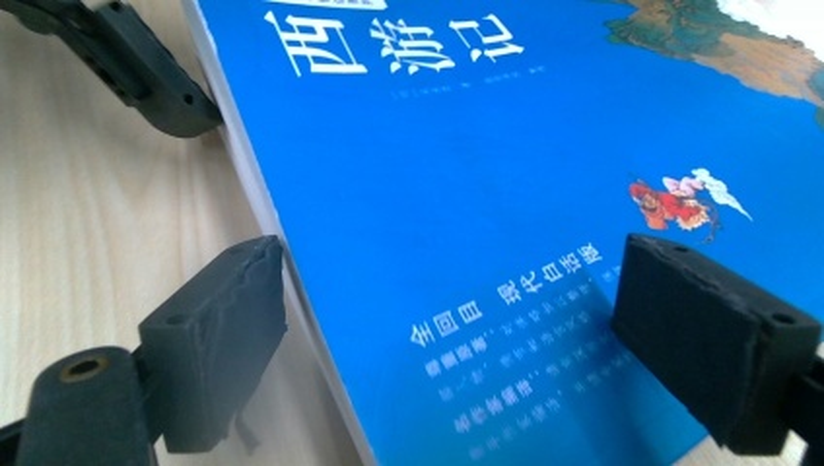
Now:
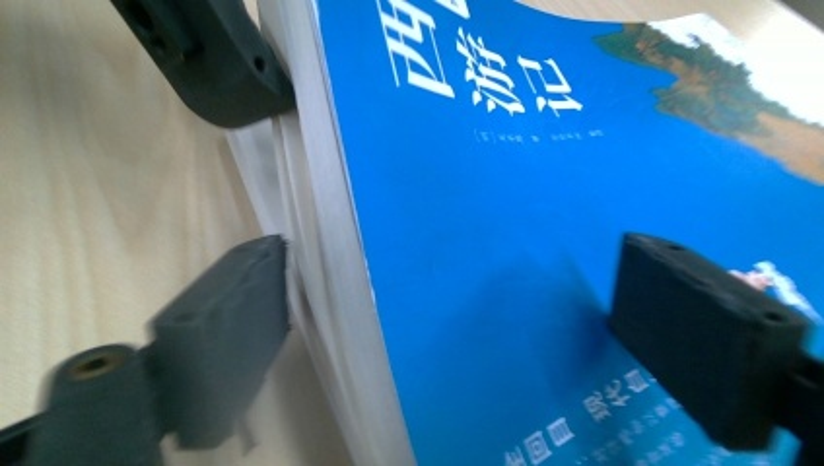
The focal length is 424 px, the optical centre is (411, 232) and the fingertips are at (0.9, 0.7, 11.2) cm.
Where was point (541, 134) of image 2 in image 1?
[473, 81]
